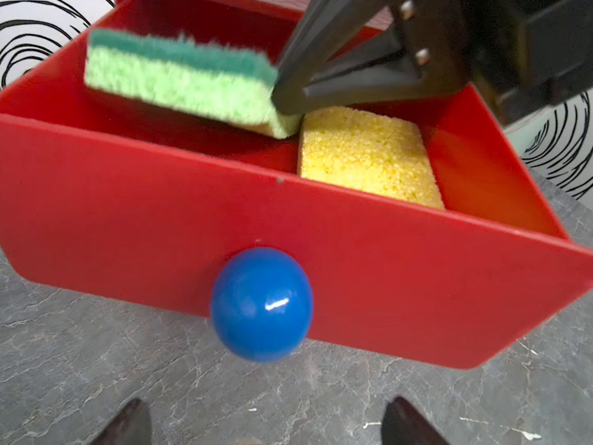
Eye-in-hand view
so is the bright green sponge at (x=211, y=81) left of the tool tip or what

Yes

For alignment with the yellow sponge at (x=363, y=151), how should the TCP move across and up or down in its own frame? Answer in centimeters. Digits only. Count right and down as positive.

(+5.2, -3.3)

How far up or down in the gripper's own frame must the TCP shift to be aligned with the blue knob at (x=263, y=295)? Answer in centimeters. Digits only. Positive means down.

-2.9

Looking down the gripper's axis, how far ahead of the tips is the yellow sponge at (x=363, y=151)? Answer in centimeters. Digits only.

11.5

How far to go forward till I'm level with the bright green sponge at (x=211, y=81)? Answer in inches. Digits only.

3.0

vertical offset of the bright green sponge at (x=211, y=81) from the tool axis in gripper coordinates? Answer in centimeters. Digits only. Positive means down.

-7.0

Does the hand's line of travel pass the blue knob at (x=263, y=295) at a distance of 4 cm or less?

Yes

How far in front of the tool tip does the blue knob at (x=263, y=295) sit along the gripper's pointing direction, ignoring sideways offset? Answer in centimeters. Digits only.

1.1

